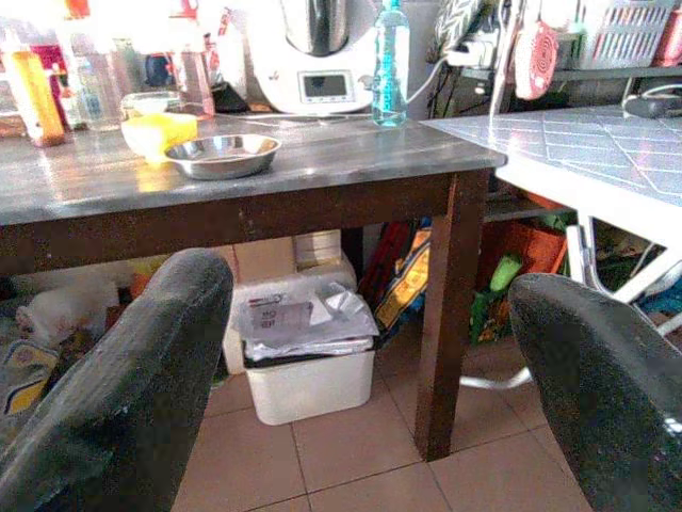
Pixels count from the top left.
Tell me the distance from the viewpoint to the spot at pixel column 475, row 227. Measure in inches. 28.4in
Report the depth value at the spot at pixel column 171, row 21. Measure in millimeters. 896mm
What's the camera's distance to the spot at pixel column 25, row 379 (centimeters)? 99.7cm
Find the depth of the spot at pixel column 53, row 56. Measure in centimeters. 89.0cm
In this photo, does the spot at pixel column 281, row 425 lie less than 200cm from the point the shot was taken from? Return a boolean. true
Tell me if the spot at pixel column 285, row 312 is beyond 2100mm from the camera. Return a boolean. false
